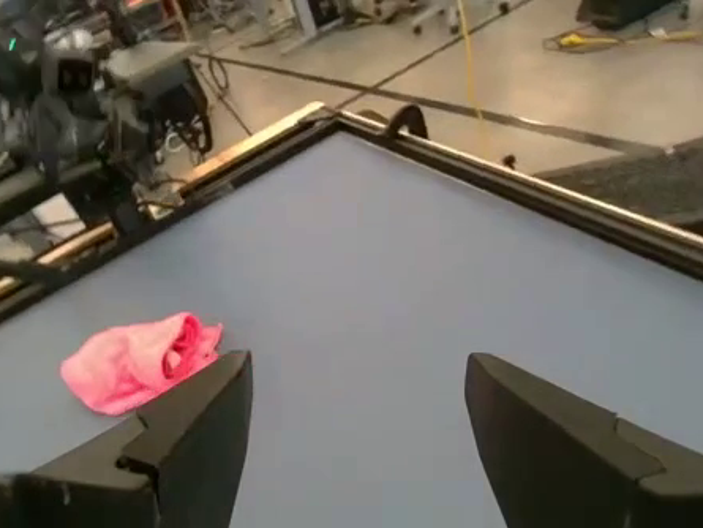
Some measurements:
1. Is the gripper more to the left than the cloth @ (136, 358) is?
nope
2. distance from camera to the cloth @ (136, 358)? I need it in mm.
roughly 496 millimetres
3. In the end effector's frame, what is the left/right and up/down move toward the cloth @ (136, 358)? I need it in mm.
left 178 millimetres and down 183 millimetres
